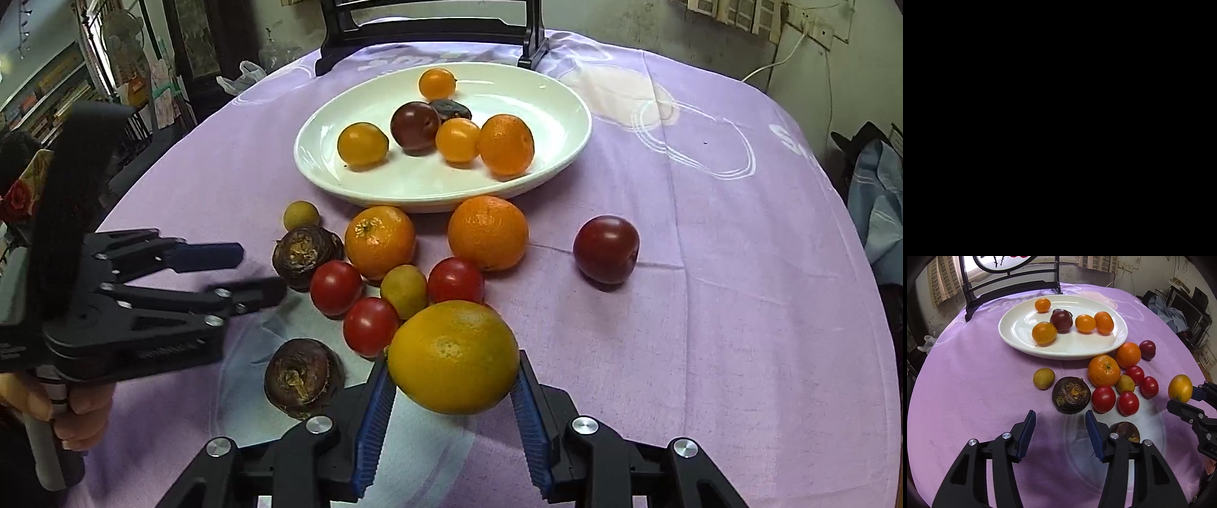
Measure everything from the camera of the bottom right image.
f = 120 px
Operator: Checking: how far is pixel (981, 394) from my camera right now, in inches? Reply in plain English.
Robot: Along the camera's viewing axis, pixel (981, 394) is 5.7in out.
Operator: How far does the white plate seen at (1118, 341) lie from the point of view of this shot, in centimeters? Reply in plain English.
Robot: From the viewpoint of this photo, the white plate seen at (1118, 341) is 16.5cm away.
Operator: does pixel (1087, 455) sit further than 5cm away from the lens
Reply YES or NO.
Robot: YES
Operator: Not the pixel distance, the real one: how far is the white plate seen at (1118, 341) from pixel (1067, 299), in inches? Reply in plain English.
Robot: The distance from the white plate seen at (1118, 341) to pixel (1067, 299) is 8.1in.
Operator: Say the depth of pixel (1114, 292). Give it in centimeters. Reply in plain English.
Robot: In camera coordinates, pixel (1114, 292) has a depth of 39.8cm.
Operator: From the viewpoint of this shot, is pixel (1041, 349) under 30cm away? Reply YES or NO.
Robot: YES
